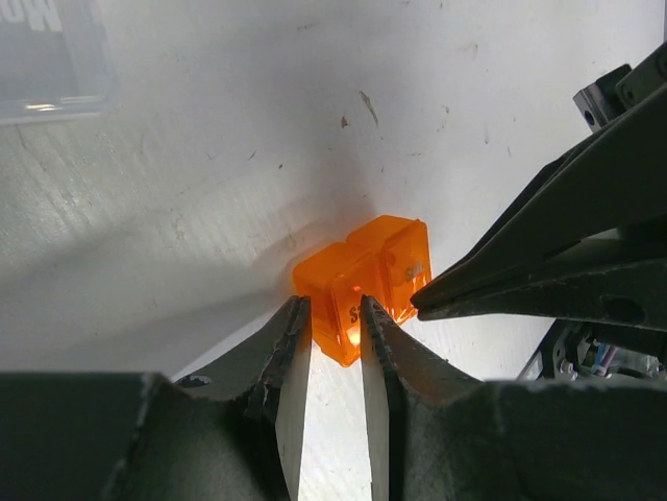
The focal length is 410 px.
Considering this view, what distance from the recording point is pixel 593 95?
0.14 metres

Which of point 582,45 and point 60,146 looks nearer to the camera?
point 60,146

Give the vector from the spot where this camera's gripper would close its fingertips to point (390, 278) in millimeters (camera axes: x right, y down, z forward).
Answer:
(21, -9, 5)

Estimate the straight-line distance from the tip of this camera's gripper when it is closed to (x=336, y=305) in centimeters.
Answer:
0.9

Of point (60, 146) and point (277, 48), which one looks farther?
point (277, 48)

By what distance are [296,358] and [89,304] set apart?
2.41 inches

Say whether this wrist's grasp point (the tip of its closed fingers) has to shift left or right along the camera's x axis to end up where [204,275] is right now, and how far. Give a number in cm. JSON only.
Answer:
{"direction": "left", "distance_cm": 4.2}

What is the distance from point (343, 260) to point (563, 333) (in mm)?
291

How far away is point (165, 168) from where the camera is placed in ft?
0.40

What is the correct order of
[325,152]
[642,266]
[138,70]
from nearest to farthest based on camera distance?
1. [642,266]
2. [138,70]
3. [325,152]

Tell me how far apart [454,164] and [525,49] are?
10.2cm

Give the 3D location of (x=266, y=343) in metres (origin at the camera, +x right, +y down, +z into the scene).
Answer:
(-0.016, 0.021, 0.096)

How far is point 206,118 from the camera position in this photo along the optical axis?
127 mm

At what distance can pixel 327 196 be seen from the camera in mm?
163

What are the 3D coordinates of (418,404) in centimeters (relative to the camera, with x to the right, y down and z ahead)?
(0.9, 1.6, 4.3)

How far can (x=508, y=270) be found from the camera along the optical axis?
122mm

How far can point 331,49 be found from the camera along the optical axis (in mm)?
155

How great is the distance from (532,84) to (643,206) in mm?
217

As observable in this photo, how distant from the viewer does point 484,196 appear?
24.3 cm

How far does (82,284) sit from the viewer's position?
110 mm

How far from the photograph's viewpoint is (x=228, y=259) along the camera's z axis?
13.8 cm

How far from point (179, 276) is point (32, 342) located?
1.61 inches

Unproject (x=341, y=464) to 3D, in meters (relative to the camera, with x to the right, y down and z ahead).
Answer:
(0.003, 0.099, 0.192)

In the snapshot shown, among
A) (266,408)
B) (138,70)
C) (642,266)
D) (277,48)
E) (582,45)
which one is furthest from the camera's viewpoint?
(582,45)

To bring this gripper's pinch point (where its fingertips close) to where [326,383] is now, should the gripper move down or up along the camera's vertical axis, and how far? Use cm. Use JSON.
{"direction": "down", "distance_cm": 3.8}

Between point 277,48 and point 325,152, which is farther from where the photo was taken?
point 325,152

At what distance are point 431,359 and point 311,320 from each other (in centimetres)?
7.2
